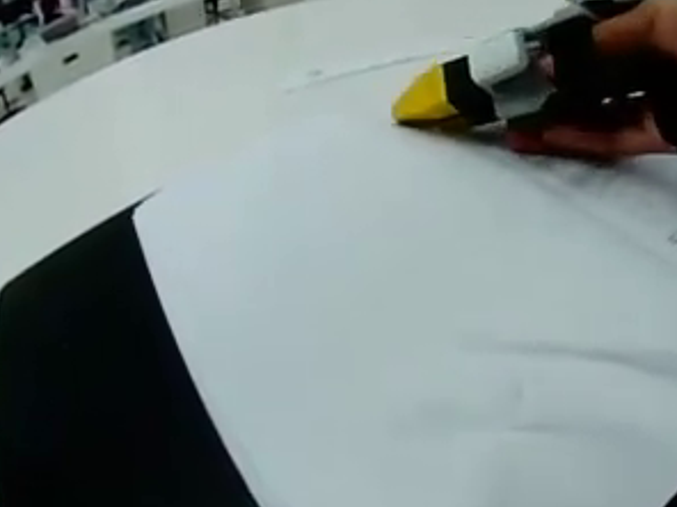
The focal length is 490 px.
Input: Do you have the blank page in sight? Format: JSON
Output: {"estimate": true}
